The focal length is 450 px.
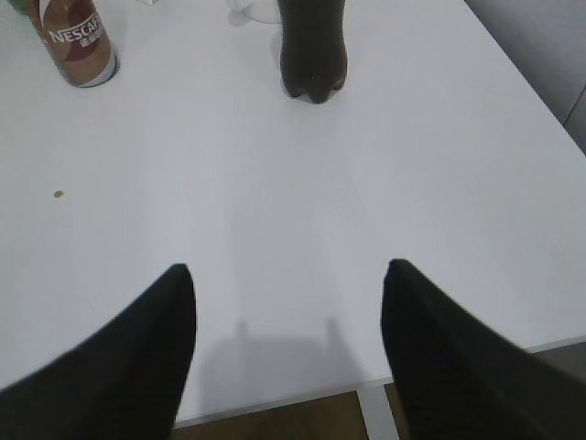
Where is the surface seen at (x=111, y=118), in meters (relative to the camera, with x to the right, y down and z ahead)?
(-0.164, -0.076, 0.404)

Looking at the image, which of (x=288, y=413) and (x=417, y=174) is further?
(x=417, y=174)

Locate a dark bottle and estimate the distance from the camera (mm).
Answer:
(311,47), 354 mm

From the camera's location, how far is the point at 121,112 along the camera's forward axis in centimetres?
40.8

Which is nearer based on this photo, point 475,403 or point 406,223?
point 475,403

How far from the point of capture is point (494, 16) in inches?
18.90

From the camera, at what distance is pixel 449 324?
8.7 centimetres

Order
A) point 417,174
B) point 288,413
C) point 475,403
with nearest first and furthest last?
point 475,403 → point 288,413 → point 417,174

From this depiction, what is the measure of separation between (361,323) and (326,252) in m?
0.055

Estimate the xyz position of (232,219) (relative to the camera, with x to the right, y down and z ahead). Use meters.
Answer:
(-0.047, 0.012, 0.337)

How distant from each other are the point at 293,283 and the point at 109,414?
24.1cm

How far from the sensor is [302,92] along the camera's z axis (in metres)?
0.396

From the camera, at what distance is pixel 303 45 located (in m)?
0.353

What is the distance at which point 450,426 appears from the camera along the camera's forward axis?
0.078 m

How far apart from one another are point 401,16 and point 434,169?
0.202 meters

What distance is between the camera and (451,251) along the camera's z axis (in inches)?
12.28

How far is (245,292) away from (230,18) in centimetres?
31.4

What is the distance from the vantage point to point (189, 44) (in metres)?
0.460
